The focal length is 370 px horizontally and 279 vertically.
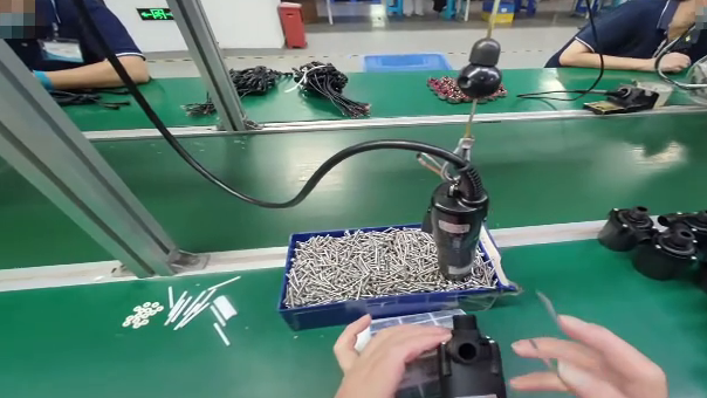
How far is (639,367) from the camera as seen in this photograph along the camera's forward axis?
0.192m

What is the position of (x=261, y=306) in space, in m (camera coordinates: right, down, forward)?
(-0.098, 0.156, 0.458)

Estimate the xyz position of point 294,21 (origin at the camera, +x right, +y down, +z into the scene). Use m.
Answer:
(-0.622, -2.504, 3.775)

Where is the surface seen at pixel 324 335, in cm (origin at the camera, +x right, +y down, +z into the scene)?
(-2.6, 18.8, 42.3)

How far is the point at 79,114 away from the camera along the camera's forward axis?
3.389 feet

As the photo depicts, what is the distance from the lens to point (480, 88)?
0.536 feet

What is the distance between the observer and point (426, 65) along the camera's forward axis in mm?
1516

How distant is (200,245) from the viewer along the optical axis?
93.9cm

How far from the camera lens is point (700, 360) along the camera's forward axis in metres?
0.347

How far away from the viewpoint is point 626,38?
100.3cm

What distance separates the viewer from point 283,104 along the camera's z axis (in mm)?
1073

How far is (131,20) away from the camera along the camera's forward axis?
3.827 m

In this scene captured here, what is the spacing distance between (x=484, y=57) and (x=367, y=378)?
27.8 centimetres
